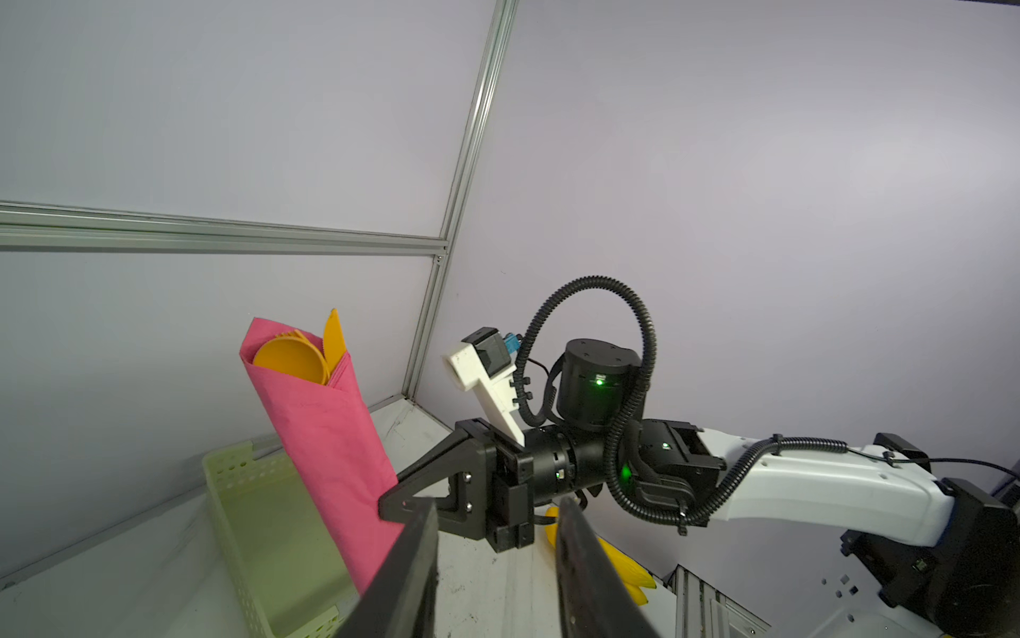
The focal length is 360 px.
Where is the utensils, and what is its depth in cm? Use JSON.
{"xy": [292, 359], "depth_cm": 23.6}
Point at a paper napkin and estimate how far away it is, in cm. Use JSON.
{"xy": [331, 442], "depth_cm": 24.1}
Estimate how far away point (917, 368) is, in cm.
53.2
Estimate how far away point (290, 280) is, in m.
0.574
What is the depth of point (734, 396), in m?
0.647
